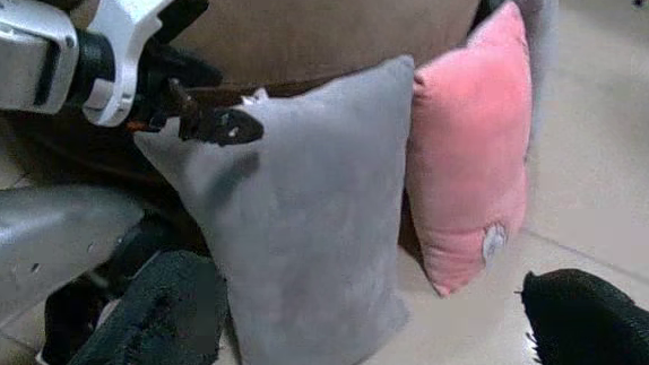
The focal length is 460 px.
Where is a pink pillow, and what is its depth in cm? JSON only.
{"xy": [472, 162], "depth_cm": 61.2}
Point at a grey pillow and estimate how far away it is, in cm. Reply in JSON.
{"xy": [302, 216], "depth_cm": 44.8}
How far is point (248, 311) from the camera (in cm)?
51.1
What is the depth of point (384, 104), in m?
0.457
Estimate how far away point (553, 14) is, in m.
0.701
